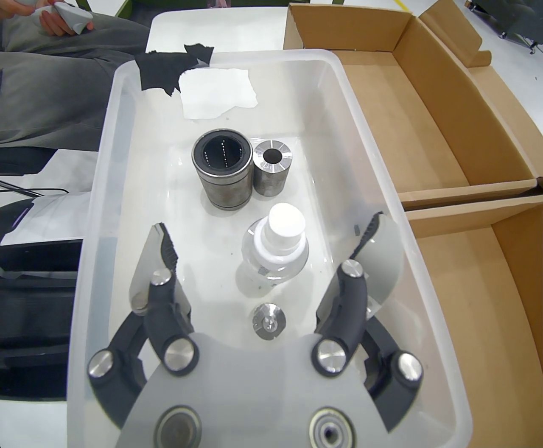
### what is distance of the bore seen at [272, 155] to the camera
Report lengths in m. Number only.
0.199

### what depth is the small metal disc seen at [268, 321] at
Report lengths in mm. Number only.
181

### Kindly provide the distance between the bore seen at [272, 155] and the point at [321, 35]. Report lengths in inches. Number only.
10.8

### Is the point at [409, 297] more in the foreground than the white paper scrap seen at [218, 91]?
yes

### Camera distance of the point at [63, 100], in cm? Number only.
36.1

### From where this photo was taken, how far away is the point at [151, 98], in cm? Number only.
19.2

